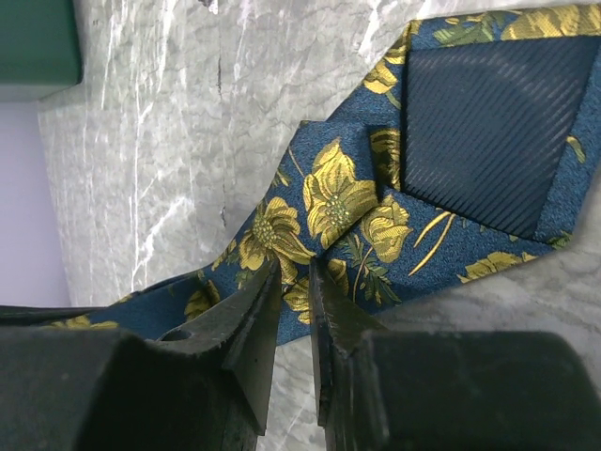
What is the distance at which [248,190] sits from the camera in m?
0.182

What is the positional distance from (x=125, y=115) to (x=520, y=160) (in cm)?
28.0

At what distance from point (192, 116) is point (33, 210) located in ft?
1.771

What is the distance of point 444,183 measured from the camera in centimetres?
10.5

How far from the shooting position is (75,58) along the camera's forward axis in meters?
0.330

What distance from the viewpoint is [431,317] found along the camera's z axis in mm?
120

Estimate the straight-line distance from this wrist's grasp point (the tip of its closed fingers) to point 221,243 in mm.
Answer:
76

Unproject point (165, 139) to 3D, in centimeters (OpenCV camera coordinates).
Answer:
(-9.2, -5.5, 23.8)

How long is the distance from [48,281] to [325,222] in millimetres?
685

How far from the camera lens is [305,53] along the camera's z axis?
0.139 m

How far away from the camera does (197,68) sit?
0.642 feet

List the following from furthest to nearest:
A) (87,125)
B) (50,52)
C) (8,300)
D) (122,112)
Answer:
(8,300)
(87,125)
(50,52)
(122,112)

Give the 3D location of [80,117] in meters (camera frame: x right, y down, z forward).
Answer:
(-0.234, -0.108, 0.375)

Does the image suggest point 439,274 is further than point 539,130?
Yes

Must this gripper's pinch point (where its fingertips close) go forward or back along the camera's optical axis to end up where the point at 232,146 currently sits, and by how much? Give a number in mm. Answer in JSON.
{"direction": "forward", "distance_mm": 36}

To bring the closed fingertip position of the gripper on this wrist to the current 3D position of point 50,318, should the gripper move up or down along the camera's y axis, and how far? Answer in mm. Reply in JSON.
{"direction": "down", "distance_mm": 29}

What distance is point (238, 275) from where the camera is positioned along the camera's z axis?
177 millimetres

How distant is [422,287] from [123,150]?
275mm

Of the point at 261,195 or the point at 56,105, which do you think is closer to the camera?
the point at 261,195

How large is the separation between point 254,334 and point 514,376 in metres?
0.078

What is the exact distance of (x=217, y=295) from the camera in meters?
0.193

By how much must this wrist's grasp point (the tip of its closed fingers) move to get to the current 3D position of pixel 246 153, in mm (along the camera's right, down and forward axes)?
(-24, -52, 28)

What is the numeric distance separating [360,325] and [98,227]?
15.70 inches

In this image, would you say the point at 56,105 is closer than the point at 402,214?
No

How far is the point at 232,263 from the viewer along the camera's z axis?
0.179m

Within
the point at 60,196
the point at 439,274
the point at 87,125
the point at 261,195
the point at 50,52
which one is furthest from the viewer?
the point at 60,196

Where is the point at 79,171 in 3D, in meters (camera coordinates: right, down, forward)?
(-0.260, -0.059, 0.414)
